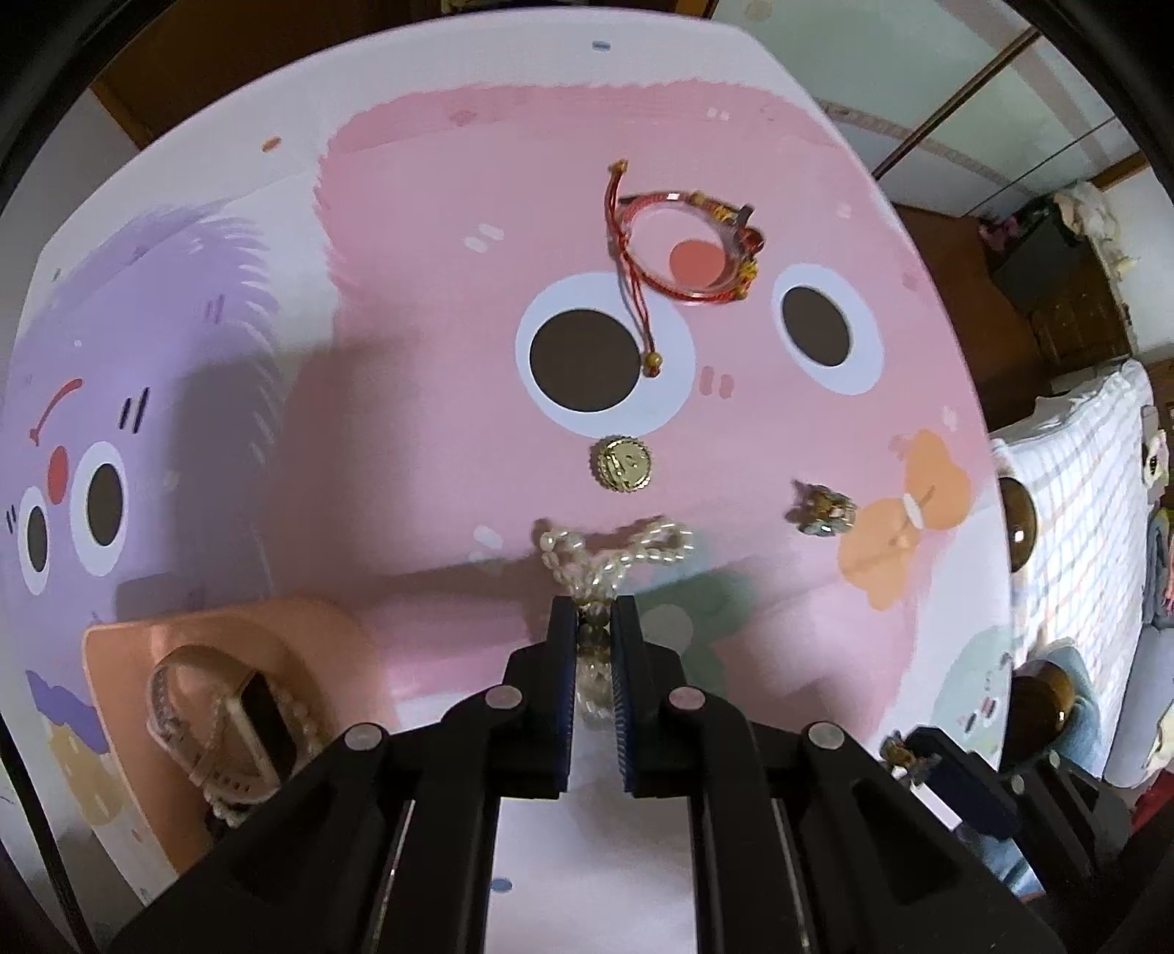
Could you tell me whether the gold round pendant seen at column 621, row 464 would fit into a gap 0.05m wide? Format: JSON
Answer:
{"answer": true}
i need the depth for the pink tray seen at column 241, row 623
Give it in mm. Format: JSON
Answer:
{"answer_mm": 96}
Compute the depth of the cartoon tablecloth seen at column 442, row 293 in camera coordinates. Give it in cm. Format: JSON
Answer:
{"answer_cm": 15.7}
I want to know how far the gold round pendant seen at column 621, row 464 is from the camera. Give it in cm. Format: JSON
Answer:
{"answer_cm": 15.8}
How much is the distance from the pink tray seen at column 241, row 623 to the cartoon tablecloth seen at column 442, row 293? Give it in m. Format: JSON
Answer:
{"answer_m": 0.136}
